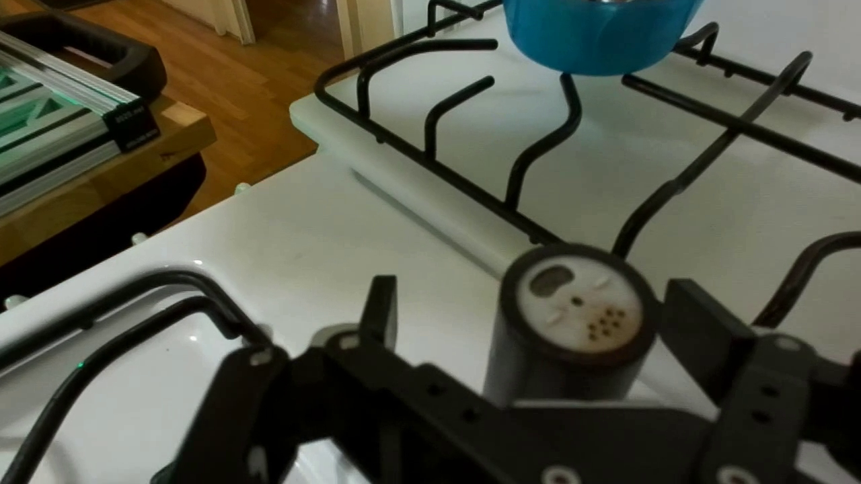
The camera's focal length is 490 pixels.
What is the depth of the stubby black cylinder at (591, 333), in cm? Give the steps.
Real size ≈ 3.5 cm
Opposite edges: (496, 318), (652, 344)
Apparent size = √((652 - 496)² + (344 - 318)²) = 158 px
Distance from the camera = focal length · real size / apparent size = 490 · 3.5 / 158 = 10.9 cm
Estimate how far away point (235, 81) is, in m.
2.162
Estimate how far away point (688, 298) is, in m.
0.142
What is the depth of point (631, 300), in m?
0.117
